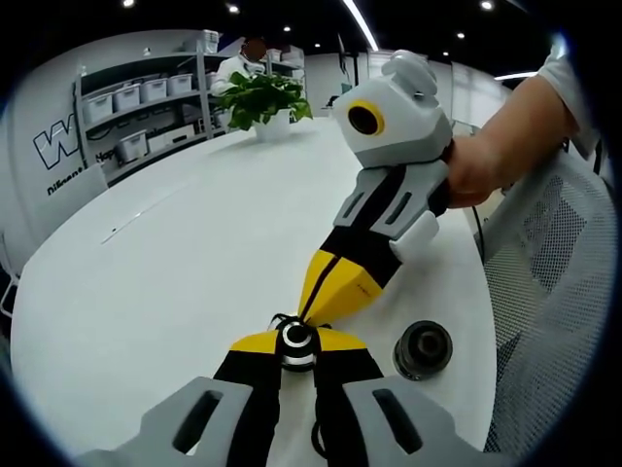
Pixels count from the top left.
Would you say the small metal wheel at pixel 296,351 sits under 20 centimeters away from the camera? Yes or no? Yes.
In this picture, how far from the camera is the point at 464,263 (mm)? ~182 millimeters.
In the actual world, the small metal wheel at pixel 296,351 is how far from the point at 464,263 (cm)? ~20.4 centimeters.
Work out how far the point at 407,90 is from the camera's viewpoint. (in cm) ~9.5 centimeters.
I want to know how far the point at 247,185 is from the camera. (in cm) ~36.9 centimeters.
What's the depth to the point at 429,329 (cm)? ~11.2 centimeters.
